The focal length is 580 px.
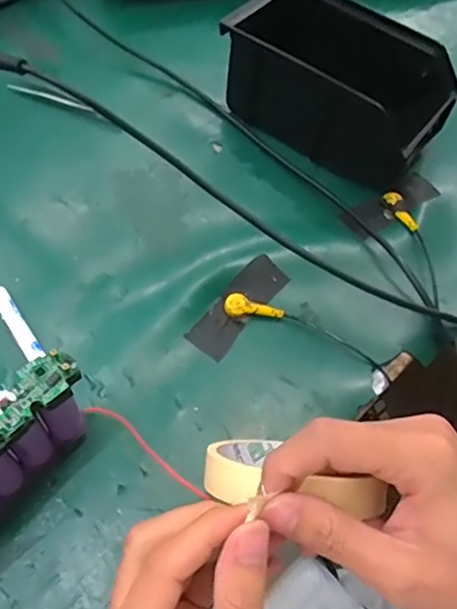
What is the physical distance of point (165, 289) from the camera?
0.404 m

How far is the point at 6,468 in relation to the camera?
32.4 cm

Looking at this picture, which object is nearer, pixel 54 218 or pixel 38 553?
pixel 38 553

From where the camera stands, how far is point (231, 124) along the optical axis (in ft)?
1.611

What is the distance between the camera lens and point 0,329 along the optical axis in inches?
15.17

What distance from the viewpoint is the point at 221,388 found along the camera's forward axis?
379 millimetres

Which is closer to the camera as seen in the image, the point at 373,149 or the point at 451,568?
the point at 451,568

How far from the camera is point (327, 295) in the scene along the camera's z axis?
0.416m

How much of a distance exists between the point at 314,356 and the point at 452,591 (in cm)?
18.7

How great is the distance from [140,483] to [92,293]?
133mm

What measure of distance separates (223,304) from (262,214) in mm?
83

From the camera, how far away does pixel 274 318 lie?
404 millimetres

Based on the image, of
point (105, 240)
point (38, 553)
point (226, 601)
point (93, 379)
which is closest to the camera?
point (226, 601)

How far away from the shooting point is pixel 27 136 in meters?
0.480

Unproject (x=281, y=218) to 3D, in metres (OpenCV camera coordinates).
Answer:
(0.040, -0.065, 0.442)

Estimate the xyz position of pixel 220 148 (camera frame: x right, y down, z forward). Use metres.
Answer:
(-0.006, -0.127, 0.477)

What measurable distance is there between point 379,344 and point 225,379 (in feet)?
0.359

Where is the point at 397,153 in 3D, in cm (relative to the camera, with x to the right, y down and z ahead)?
(12.1, -10.8, 41.9)

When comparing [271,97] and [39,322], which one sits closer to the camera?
[39,322]

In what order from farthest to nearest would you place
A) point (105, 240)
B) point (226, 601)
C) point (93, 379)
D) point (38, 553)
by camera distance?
point (105, 240) → point (93, 379) → point (38, 553) → point (226, 601)

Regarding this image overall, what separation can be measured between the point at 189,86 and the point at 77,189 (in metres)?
0.143

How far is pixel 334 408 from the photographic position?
37.2 centimetres

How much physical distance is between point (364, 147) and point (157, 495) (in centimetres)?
28.7
